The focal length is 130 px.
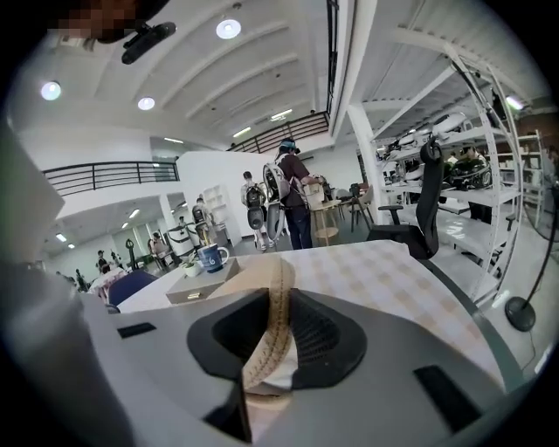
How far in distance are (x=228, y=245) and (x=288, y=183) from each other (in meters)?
3.139

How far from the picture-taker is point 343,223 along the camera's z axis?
9.485 ft

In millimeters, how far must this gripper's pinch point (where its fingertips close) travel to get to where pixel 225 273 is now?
354

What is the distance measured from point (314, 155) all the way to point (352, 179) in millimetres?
1845

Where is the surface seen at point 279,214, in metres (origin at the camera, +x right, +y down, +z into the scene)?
(-0.018, -0.109, 1.530)

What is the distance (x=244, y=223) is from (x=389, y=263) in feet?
12.658

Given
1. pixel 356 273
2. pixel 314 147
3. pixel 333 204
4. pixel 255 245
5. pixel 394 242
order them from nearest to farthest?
pixel 356 273 → pixel 394 242 → pixel 333 204 → pixel 255 245 → pixel 314 147

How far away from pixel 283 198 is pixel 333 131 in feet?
12.365

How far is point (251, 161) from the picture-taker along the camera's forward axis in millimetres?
3387

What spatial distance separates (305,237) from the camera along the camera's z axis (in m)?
1.539

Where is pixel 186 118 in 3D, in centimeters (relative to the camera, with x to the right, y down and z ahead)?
(-431.5, -484.4, 429.8)

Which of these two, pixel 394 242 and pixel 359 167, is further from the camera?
pixel 359 167

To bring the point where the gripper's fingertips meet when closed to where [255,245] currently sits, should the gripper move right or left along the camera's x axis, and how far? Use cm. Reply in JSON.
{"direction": "left", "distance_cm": 59.4}

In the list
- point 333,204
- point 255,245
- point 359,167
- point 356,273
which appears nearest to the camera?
point 356,273

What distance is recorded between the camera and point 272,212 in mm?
1560

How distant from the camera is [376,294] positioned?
22.0 cm

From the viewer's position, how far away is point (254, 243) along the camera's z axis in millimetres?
3396

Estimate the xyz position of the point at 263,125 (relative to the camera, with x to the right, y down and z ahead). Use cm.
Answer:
(-98.4, -563.2, 648.1)

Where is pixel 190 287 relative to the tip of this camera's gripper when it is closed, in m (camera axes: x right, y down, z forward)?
(-0.276, 0.149, 0.239)

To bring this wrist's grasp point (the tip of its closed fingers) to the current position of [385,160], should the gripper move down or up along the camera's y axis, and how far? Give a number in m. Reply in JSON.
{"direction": "up", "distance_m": 0.948}

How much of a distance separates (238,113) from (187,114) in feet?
8.127

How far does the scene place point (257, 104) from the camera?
5068 millimetres

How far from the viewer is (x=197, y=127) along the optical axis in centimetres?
496.6

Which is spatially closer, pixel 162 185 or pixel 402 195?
pixel 402 195

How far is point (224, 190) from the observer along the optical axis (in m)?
3.686

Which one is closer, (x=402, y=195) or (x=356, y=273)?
(x=356, y=273)

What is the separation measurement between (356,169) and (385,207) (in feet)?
15.733
